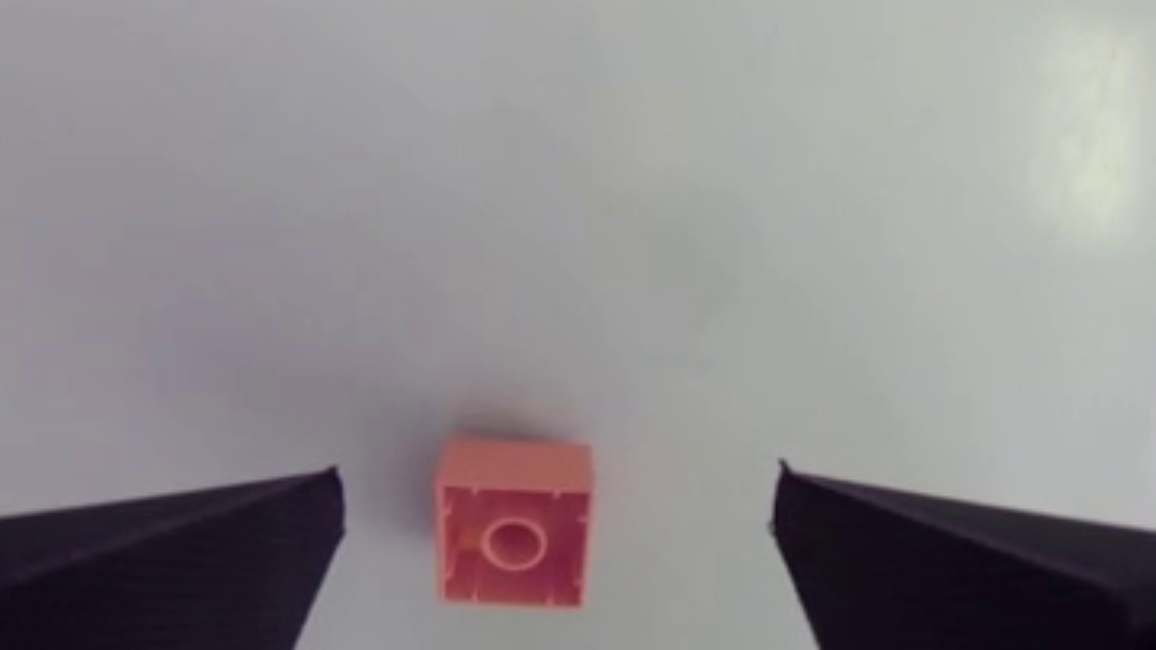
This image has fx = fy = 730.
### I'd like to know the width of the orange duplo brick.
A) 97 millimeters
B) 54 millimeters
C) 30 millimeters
C)

